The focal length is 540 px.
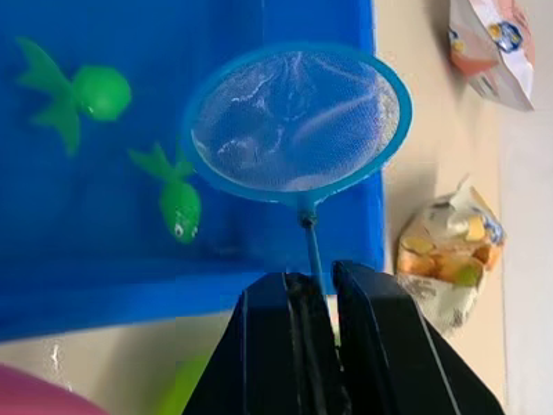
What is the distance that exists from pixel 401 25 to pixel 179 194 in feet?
0.904

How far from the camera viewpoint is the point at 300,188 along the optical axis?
171mm

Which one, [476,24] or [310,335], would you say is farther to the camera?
[476,24]

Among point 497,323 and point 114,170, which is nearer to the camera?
point 114,170

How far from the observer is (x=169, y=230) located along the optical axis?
8.59 inches

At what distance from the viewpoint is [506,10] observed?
0.458 metres

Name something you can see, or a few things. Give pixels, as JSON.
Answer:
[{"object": "hoop", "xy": [297, 121]}]

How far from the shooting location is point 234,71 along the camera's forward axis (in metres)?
0.189

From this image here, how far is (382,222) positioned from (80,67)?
0.131 meters

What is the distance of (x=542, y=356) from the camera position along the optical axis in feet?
1.838

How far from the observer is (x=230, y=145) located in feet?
0.587

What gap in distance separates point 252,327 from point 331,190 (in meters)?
0.106

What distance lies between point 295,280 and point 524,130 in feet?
1.763

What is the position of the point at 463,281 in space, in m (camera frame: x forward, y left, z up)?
(0.377, -0.131, -0.052)

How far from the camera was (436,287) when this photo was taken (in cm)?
37.6

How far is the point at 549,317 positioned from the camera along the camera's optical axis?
0.559 m

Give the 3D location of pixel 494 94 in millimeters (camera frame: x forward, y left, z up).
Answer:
(485, -191, 98)

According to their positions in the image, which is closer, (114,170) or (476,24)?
(114,170)
